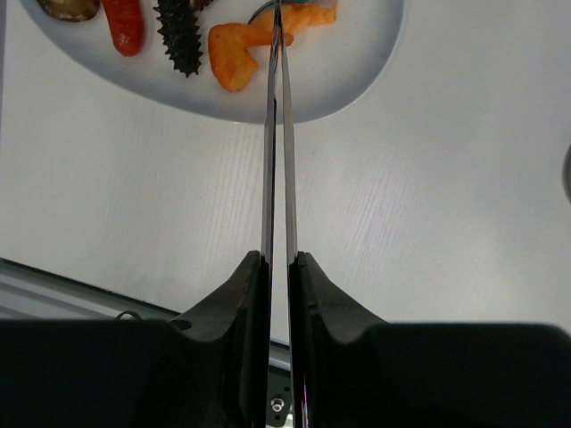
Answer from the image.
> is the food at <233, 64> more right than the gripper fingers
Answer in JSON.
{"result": false}
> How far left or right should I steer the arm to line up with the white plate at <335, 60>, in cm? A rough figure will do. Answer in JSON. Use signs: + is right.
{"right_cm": 4}
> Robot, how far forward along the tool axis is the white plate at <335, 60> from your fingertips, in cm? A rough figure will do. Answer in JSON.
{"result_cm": 20}
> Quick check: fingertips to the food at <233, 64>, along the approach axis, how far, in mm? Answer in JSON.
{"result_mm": 191}
